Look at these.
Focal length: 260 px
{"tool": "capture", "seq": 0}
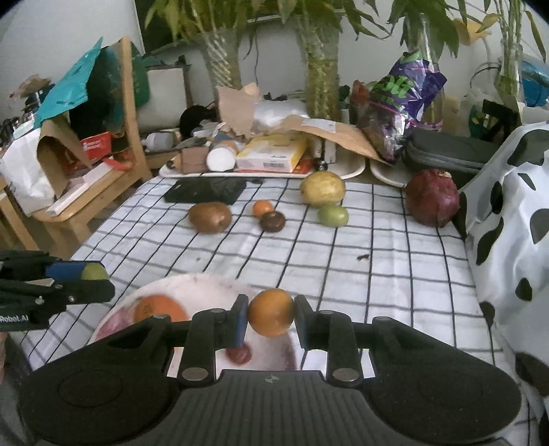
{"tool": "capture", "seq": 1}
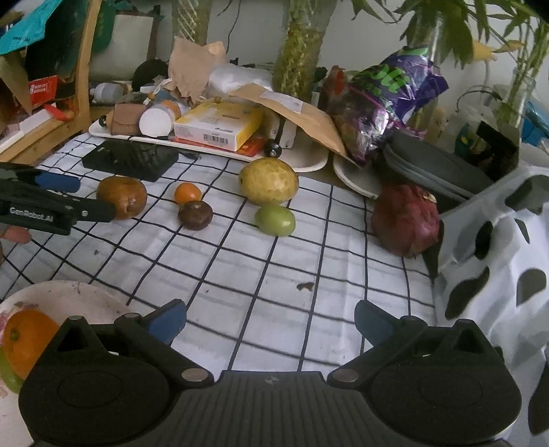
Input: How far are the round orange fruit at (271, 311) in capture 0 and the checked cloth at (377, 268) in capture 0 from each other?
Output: 17.6 centimetres
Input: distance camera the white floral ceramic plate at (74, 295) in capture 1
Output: 14.3 centimetres
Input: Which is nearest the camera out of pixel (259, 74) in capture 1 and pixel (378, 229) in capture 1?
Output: pixel (378, 229) in capture 1
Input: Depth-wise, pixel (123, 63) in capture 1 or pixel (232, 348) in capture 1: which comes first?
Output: pixel (232, 348) in capture 1
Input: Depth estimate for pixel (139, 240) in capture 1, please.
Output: 22.3 centimetres
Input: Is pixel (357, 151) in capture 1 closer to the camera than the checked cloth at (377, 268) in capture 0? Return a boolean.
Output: false
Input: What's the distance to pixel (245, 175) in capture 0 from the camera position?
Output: 43.6 centimetres
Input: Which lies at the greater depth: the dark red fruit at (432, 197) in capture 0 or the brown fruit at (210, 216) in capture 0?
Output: the brown fruit
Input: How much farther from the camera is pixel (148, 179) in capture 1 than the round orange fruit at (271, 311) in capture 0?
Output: 15.8 centimetres
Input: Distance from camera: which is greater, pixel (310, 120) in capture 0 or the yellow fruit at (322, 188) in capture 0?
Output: pixel (310, 120) in capture 0
